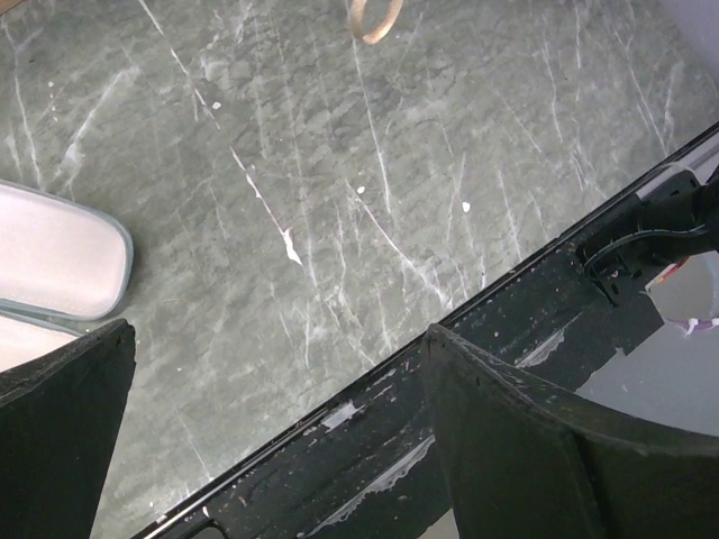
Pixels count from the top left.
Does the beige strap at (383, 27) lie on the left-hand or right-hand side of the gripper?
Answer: right
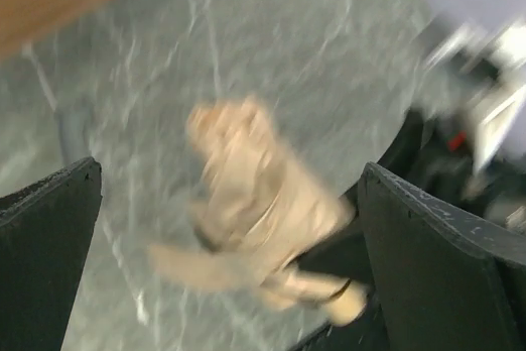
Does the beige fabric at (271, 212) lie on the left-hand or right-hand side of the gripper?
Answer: right
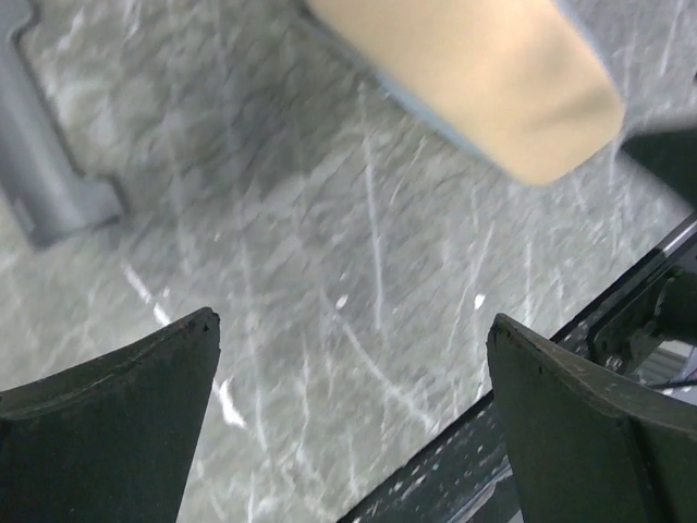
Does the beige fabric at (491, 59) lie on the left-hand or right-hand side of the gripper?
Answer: right
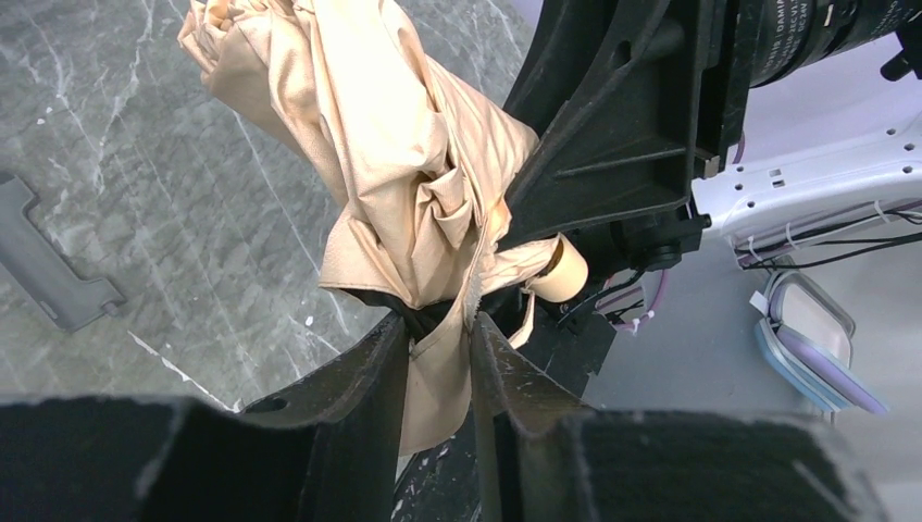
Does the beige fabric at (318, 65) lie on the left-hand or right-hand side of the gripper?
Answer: left
